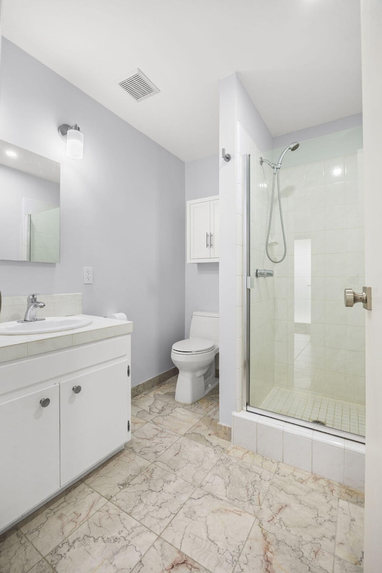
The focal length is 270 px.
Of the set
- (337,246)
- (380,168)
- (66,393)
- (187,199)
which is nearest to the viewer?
(380,168)

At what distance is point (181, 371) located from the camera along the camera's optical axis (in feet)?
7.76

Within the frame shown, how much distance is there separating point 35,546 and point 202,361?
57.3 inches

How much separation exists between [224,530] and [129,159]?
8.47ft

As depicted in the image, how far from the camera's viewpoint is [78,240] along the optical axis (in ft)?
6.46

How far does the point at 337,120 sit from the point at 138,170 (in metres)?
1.79

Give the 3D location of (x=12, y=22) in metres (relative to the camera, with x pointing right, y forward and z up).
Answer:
(-0.97, 1.45, 1.42)

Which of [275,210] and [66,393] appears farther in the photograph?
[275,210]

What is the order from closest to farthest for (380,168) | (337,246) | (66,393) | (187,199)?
(380,168), (66,393), (337,246), (187,199)

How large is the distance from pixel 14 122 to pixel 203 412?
7.74 feet

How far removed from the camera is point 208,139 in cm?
263

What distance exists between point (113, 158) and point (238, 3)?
1.28m

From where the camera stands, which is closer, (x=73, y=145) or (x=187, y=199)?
(x=73, y=145)

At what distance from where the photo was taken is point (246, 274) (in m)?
1.84

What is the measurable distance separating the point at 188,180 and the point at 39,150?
172cm

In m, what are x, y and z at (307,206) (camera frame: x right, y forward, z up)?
(0.81, 1.88, 0.56)

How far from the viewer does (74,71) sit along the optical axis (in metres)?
1.78

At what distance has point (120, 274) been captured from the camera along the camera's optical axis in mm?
2307

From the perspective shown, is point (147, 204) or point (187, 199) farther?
point (187, 199)

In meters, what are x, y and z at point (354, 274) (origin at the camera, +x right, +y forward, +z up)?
(1.00, 1.65, 0.07)

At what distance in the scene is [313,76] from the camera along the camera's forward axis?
1849 millimetres

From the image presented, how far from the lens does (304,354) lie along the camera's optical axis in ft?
6.27

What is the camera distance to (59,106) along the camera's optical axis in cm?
182
